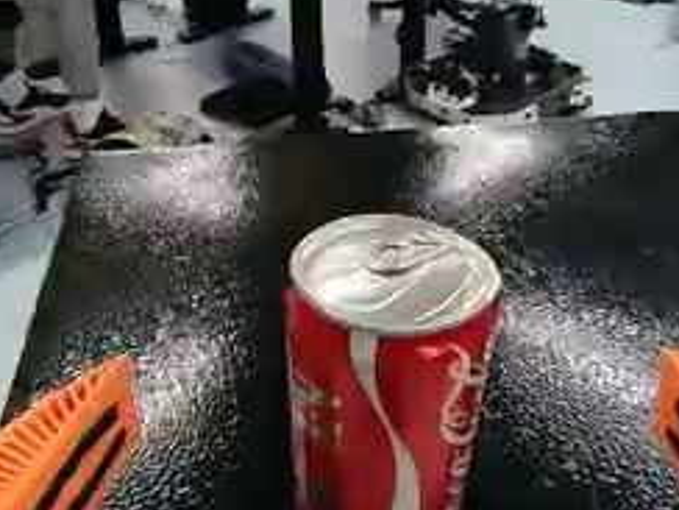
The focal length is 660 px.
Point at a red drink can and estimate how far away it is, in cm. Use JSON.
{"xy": [396, 399], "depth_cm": 17.0}
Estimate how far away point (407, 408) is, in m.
0.172
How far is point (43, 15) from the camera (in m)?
1.764
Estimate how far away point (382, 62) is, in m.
2.906
